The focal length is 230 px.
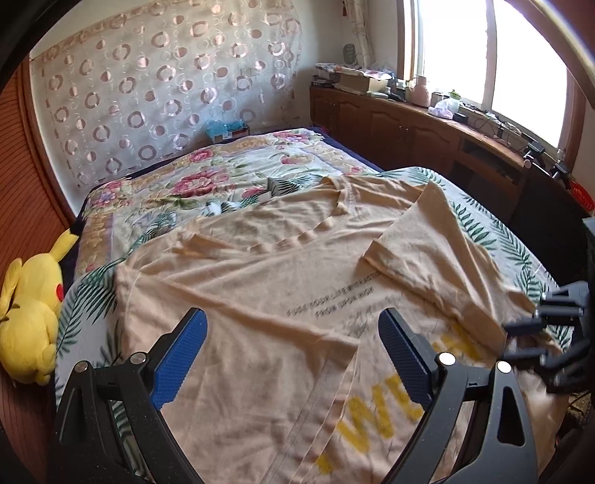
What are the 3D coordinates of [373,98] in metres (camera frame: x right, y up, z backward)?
(0.576, 1.072, -1.298)

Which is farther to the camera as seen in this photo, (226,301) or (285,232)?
(285,232)

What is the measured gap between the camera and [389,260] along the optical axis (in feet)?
0.72

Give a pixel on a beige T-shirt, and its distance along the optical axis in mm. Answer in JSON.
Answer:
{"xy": [260, 283], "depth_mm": 213}

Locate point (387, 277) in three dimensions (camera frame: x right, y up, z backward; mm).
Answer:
(94, -26, -213)

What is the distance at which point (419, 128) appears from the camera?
3.651 ft

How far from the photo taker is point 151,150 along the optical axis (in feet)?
4.92

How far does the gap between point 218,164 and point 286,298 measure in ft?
3.35

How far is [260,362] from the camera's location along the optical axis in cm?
15.9

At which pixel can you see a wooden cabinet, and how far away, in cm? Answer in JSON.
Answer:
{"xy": [412, 133], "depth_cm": 117.4}

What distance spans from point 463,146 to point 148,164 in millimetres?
2246

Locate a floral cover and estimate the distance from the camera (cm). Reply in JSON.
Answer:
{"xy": [207, 178], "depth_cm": 94.4}

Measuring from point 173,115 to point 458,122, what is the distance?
81.35 inches

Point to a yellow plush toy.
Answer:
(29, 309)

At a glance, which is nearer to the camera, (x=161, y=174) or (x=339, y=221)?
(x=339, y=221)

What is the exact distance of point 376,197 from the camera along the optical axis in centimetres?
29.7

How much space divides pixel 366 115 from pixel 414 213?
1.54m

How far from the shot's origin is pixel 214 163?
1051 millimetres

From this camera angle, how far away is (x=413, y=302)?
0.624 feet

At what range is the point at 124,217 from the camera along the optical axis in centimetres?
77.3

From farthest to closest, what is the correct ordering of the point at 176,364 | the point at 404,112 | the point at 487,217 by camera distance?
the point at 404,112 > the point at 487,217 > the point at 176,364
